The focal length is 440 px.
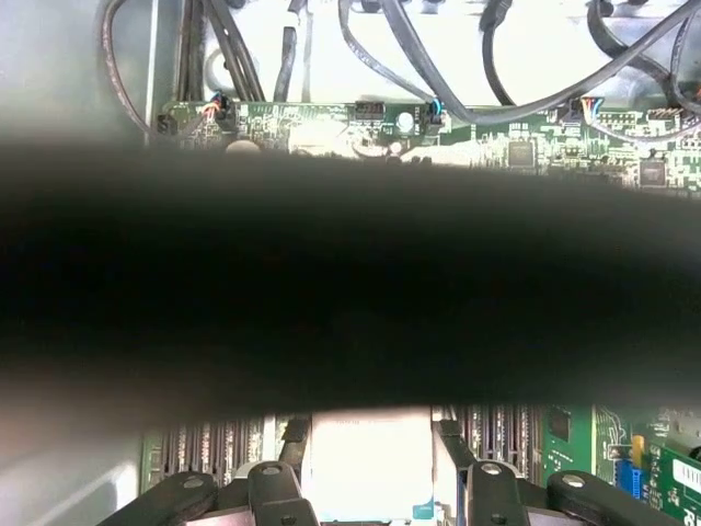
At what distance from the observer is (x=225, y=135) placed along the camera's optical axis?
7.65 inches

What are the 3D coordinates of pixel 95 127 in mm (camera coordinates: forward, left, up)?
(153, 90, 50)

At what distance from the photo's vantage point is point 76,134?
14.3 cm

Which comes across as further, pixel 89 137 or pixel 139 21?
pixel 139 21

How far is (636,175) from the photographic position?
19.0 cm

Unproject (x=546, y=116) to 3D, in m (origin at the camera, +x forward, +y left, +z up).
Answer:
(0.193, -0.089, 0.068)

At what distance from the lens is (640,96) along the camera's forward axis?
0.202 meters

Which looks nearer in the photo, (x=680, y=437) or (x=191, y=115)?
(x=680, y=437)

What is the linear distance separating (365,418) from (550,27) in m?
0.202

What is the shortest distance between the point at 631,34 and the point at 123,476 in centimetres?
30.7

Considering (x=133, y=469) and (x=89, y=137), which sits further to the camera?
(x=133, y=469)

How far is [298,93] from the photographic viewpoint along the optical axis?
0.211 metres

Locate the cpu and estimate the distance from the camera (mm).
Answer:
[368, 466], 164 mm

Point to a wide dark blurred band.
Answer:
[351, 274]

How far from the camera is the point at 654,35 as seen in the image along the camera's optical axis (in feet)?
0.571

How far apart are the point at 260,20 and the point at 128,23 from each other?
0.221ft

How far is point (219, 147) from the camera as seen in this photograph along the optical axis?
0.637ft

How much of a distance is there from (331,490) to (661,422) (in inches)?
5.17

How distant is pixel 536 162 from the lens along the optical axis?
19.2 cm
